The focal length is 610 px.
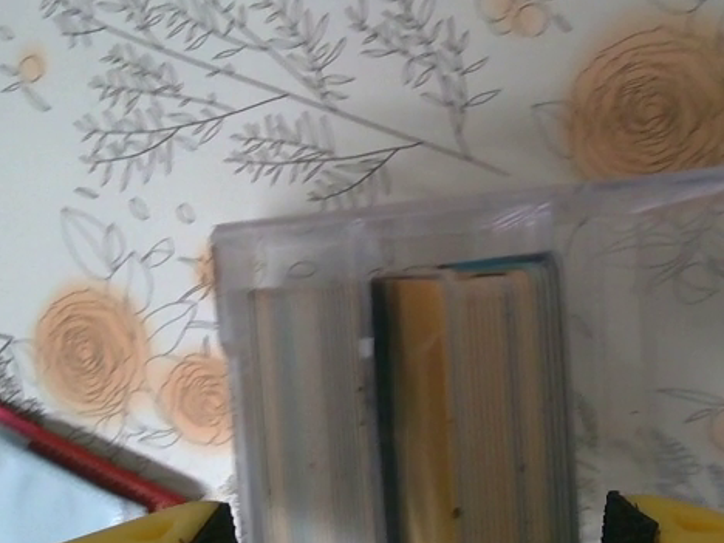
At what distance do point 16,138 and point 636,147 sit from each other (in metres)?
0.182

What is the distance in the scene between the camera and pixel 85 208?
0.623ft

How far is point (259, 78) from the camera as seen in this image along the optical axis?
172 mm

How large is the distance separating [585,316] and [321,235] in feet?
0.238

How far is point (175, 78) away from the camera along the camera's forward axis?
18.0 centimetres

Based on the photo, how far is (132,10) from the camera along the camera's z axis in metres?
0.184

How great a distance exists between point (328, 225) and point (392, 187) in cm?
2.0

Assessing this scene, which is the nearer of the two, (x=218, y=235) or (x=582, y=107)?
(x=582, y=107)

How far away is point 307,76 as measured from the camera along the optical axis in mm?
167

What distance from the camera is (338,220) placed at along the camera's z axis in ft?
0.541

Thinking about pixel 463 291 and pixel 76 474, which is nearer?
pixel 463 291

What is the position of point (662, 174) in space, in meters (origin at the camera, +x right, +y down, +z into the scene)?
(0.072, -0.023, 0.140)

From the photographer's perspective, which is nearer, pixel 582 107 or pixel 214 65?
pixel 582 107

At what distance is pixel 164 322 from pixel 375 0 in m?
0.108

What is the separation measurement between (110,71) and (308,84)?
63 millimetres

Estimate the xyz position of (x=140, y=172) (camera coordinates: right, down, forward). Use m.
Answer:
(-0.065, -0.029, 0.184)

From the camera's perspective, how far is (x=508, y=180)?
0.151 meters

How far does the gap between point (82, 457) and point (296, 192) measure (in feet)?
0.348

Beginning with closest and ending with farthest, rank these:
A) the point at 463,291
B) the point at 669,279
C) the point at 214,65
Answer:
the point at 463,291
the point at 669,279
the point at 214,65

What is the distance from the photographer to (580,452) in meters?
0.146

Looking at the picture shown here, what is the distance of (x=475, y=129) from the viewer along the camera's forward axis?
153mm

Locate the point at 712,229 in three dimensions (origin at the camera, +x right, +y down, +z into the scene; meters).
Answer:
(0.083, -0.010, 0.136)

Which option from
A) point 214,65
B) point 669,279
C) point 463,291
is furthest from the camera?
point 214,65
